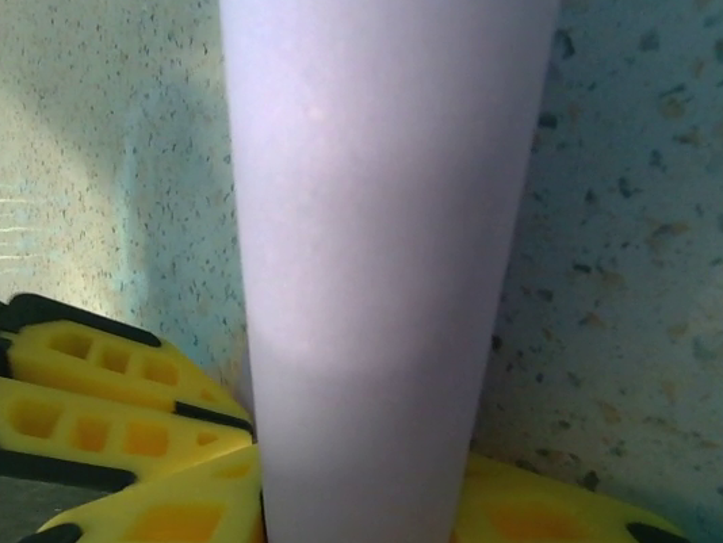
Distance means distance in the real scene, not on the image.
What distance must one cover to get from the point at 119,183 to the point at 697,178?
0.18m

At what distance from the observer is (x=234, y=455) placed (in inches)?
3.24

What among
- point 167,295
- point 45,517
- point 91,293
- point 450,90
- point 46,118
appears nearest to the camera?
point 450,90

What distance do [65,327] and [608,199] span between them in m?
0.13

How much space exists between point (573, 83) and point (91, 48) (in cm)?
19.5

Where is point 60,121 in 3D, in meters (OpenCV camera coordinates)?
(-0.138, -0.069, 0.236)

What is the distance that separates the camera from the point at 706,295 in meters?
0.07

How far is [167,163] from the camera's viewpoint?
16.5 centimetres

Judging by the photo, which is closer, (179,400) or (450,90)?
(450,90)

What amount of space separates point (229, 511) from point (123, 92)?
0.16m

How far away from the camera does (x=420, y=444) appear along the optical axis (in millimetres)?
54

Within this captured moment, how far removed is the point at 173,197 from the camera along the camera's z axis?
6.46 inches

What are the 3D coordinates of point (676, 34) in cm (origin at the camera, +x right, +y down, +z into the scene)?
(3.9, -2.9, 6.6)

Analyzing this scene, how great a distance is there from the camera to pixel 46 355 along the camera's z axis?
0.12 metres

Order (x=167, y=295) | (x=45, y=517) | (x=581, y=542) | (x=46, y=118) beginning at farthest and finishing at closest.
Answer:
(x=46, y=118) → (x=167, y=295) → (x=45, y=517) → (x=581, y=542)

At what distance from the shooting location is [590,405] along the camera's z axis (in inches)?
3.07

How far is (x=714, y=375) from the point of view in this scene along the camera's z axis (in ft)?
0.22

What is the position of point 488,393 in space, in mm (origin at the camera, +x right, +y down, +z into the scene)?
(21, 21, 90)

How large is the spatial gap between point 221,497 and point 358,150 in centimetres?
5.1

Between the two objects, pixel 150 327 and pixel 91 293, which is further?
pixel 91 293

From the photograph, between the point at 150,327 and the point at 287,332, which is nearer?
the point at 287,332

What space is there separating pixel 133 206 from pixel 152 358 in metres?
0.07

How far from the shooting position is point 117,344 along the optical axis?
0.451ft
